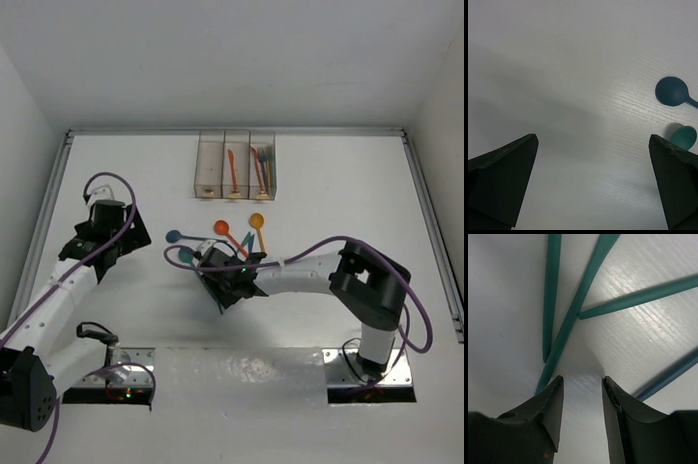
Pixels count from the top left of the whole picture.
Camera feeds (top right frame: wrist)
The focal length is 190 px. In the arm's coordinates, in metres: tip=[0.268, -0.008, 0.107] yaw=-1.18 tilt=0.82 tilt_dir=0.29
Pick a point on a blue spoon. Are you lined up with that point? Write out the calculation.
Blue spoon: at (672, 91)
Where the gripper would land if lowered straight down: (587, 123)
Error right in the picture ≈ 0.118 m
Error up in the picture ≈ 0.044 m
Picture right, in the arm's axes = (cos(yaw), sin(yaw)) = (cos(-1.18), sin(-1.18)) = (0.381, -0.925)
Picture up, in the arm's axes = (-sin(yaw), cos(yaw)) = (0.925, 0.381)
Move = error right × picture right + error up × picture up = 0.118 × (0.381, -0.925) + 0.044 × (0.925, 0.381) = (0.086, -0.092) m
Goal = tip + move = (0.268, -0.008) + (0.086, -0.092) = (0.354, -0.100) m
Length of the move = √(0.086² + (-0.092)²) = 0.126 m
Lined up (within 0.02 m)? 0.126 ≥ 0.02, so no
